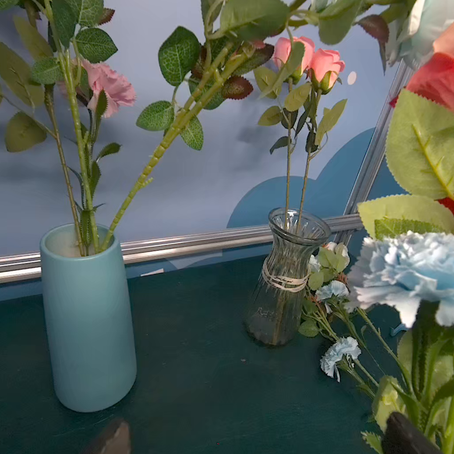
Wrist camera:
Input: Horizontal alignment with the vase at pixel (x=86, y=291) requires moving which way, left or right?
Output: left
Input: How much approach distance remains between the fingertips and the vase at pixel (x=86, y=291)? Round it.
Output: 18 centimetres
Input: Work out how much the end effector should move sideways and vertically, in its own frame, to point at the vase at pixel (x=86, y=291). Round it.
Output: left: 16 centimetres and down: 8 centimetres
